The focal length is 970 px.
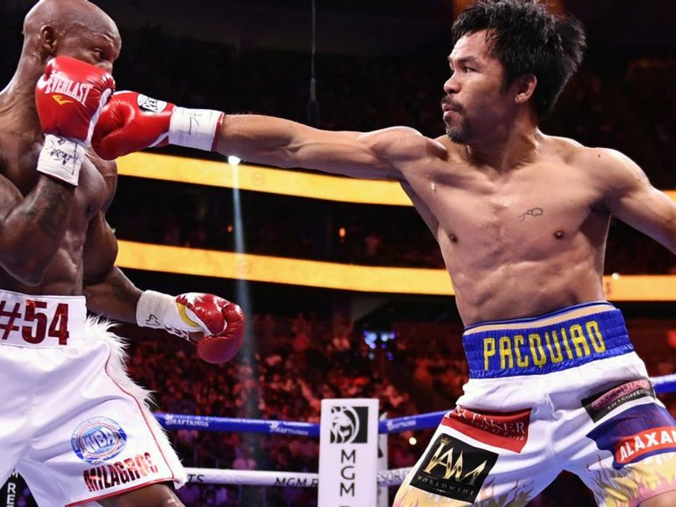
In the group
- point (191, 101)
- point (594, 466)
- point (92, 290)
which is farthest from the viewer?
point (191, 101)

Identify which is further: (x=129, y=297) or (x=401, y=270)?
(x=401, y=270)

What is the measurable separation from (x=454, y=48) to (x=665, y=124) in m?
11.3

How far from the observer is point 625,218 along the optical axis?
7.00 ft

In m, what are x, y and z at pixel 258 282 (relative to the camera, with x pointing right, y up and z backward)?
(-1.02, -0.37, -12.37)

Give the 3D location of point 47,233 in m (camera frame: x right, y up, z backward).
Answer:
(-0.63, 0.04, -2.09)

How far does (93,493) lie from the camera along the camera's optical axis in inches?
84.1

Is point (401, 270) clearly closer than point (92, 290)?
No

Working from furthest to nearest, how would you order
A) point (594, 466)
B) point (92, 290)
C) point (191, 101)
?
point (191, 101) > point (92, 290) > point (594, 466)

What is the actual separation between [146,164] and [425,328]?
12.5ft

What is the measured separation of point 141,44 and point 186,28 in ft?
3.19

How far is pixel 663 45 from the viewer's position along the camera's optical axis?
13.3m

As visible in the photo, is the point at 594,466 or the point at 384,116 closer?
the point at 594,466

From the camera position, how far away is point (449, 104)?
7.28 feet

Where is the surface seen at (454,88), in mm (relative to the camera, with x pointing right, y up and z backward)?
(267, 380, -2231)

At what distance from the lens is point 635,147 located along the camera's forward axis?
12.6 metres

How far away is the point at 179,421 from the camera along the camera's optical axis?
3725 mm

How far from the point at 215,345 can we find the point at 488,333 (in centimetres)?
87

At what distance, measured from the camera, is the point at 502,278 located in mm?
2091

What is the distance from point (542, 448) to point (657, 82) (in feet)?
39.3

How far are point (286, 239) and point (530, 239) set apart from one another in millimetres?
10276

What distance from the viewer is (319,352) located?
34.9 feet

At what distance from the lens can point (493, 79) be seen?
7.34 feet
